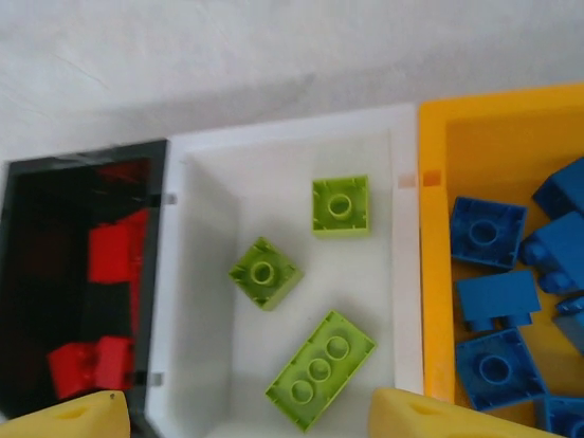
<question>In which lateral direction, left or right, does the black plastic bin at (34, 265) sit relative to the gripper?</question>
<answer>Left.</answer>
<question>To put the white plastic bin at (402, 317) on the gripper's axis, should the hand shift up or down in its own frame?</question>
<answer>Down.</answer>
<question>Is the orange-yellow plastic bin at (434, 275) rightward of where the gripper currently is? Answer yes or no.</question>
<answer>Yes.</answer>
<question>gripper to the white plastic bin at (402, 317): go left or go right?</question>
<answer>Right.</answer>
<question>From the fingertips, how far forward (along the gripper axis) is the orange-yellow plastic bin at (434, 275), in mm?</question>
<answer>73 mm.</answer>
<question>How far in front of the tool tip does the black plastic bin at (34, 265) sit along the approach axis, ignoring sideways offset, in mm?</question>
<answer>173 mm.</answer>
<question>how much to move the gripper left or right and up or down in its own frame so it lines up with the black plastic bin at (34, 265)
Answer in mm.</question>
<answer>138 mm left; 54 mm down.</answer>
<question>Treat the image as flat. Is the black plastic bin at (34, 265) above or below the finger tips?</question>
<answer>Above.</answer>
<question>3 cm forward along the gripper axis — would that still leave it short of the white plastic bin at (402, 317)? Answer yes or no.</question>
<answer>Yes.</answer>
